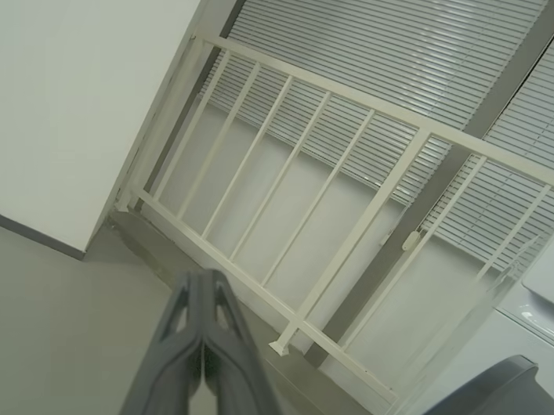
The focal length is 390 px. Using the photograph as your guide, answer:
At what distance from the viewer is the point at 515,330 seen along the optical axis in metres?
0.487

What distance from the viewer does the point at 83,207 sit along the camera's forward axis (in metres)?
1.310

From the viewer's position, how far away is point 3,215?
3.957 ft

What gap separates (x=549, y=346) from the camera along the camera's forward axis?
47.5 centimetres

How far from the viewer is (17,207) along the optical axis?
1.219 m

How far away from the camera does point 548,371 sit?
47.1 cm
